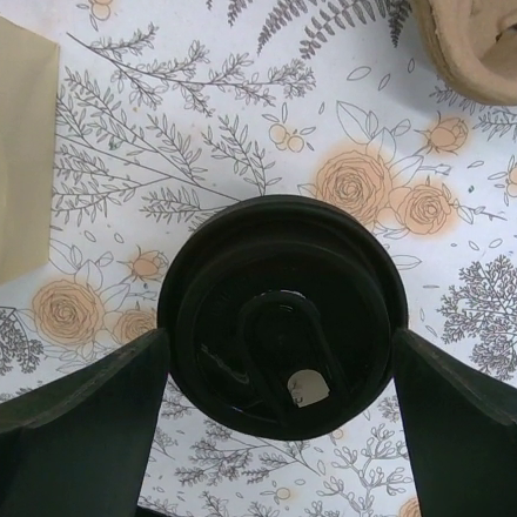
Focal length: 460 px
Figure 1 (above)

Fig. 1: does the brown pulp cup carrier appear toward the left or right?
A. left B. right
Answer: B.
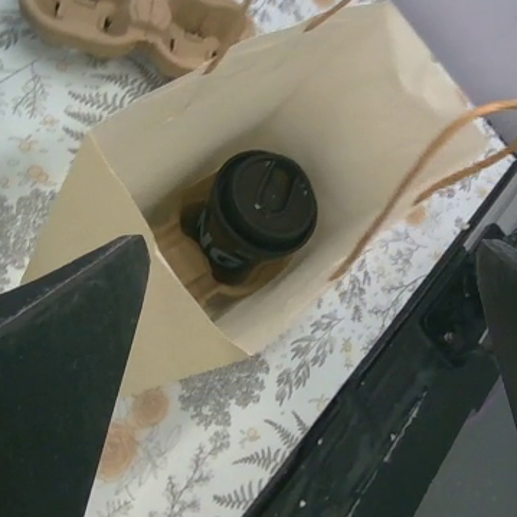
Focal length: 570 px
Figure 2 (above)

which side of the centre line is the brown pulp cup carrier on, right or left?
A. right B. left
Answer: B.
